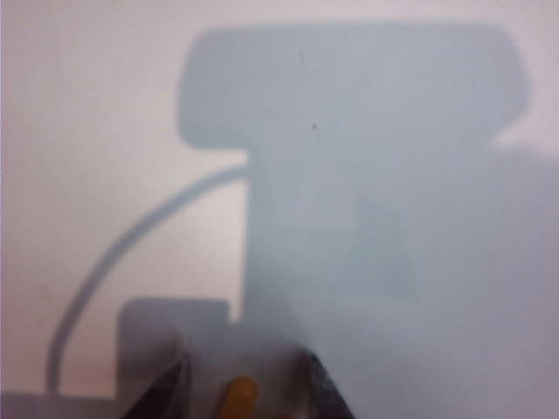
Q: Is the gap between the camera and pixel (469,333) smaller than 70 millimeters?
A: No
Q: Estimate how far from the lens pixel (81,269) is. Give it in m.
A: 0.104 meters or so.
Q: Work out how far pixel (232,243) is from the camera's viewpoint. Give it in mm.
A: 100 millimeters, roughly.
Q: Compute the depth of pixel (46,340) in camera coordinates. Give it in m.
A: Roughly 0.107 meters.
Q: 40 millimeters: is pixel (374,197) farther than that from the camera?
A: Yes
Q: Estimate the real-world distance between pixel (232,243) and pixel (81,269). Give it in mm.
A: I get 41 millimeters.
